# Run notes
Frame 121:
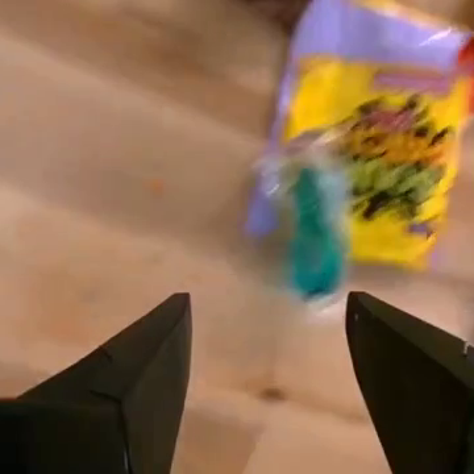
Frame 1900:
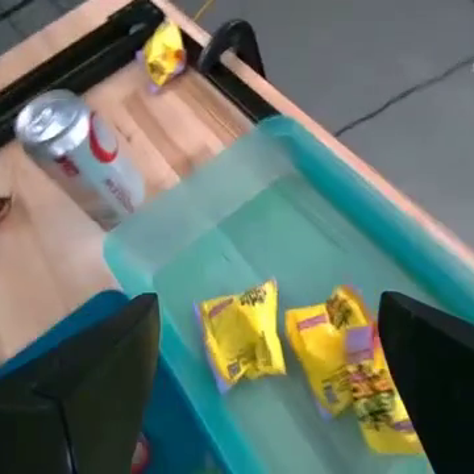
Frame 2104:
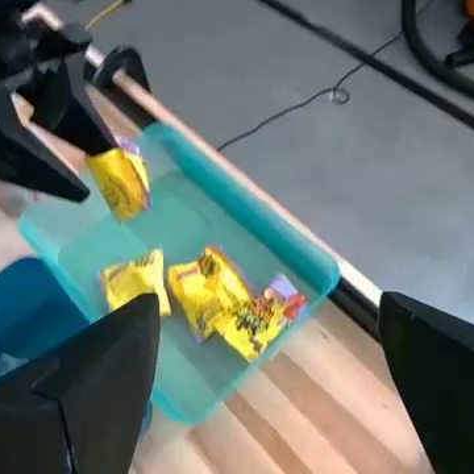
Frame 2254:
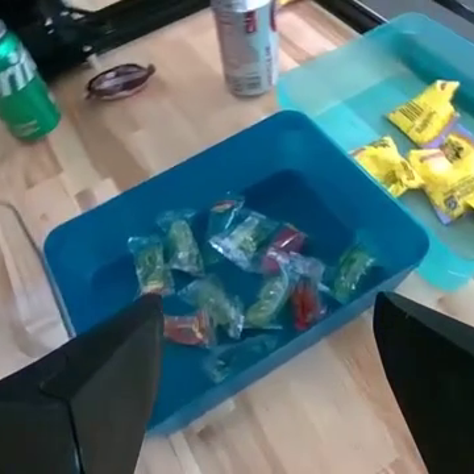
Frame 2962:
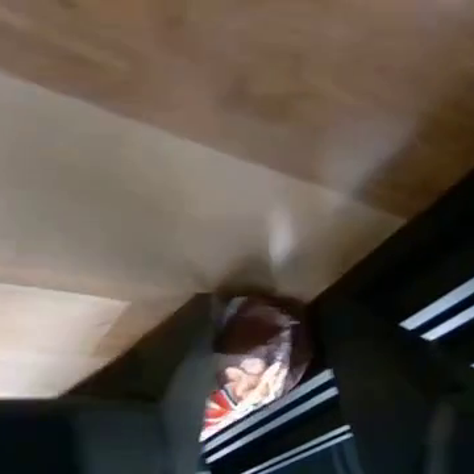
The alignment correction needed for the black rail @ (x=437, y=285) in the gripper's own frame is 0.033 metres to the right and 0.014 metres up.
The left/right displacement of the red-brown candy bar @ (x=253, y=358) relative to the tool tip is 0.006 metres to the left.
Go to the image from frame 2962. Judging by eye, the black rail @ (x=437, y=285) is 0.091 metres from the camera.
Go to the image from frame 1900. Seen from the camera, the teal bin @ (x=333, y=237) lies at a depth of 0.360 metres.
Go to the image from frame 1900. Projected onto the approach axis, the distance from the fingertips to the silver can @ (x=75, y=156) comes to 0.241 metres.
